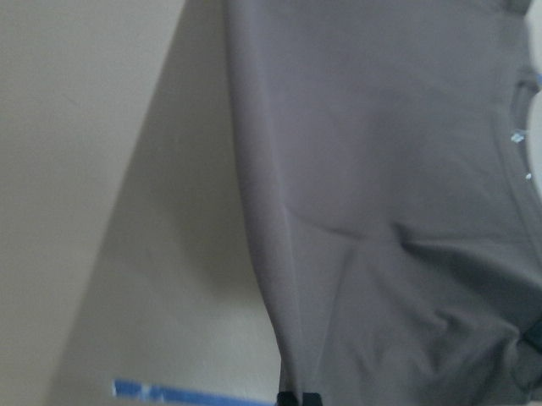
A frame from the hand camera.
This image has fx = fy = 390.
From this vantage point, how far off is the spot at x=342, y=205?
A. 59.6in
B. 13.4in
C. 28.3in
B

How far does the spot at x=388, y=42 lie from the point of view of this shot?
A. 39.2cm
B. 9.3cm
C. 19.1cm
A

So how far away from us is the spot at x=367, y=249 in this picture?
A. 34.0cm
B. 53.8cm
A

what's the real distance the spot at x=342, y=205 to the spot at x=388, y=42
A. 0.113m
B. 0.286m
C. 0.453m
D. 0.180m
D

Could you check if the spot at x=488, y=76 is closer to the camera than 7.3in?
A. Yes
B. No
B

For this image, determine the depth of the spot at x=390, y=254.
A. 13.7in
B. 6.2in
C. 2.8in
A

